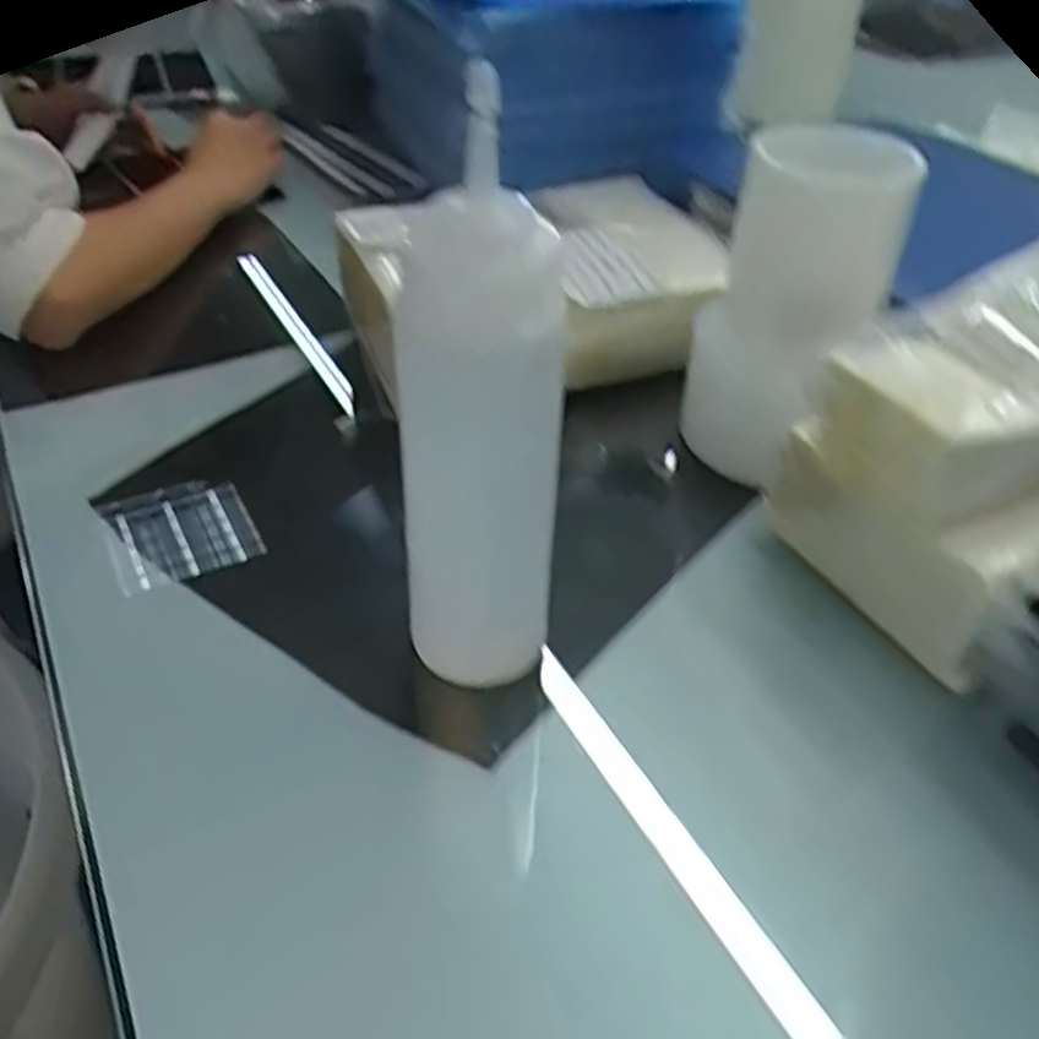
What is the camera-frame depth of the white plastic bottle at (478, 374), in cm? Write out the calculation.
Edges: (478, 59), (478, 689)
Real span parallel to the image plane ≈ 24.3 cm
Apparent span = 689 - 59 = 630 px
Focal length ≈ 940 px
Distance from the camera = focal length × real span / apparent span = 940 × 24.3 / 630 = 36.3 cm
